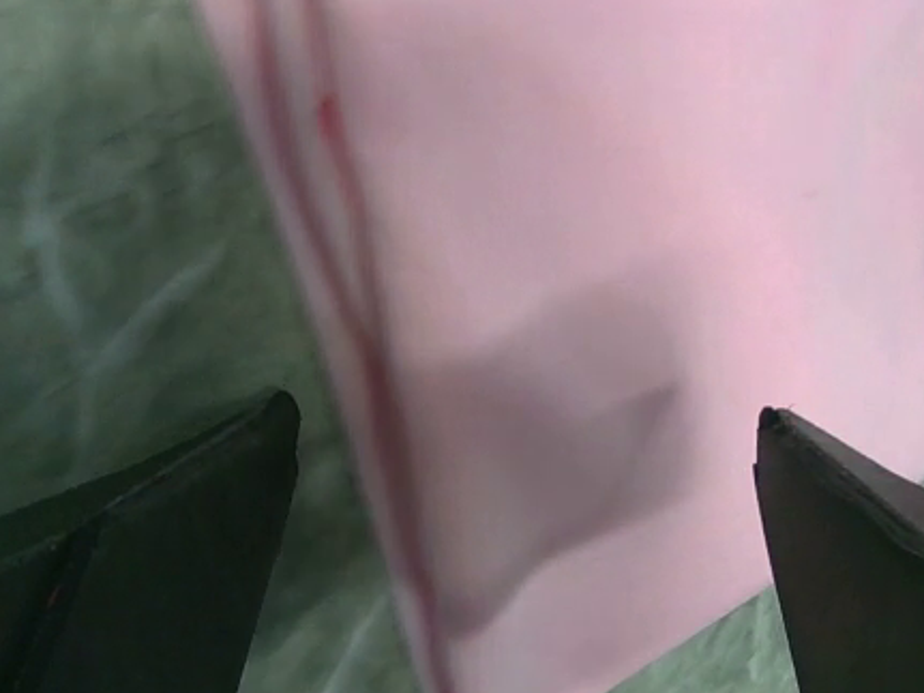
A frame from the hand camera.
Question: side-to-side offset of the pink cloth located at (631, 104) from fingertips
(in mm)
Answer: The lateral move that lines the hand up with the pink cloth located at (631, 104) is 21 mm to the right.

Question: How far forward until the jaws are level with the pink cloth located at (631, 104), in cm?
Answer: The pink cloth located at (631, 104) lies ahead of the gripper tips, along the gripper axis, by 6.0 cm.

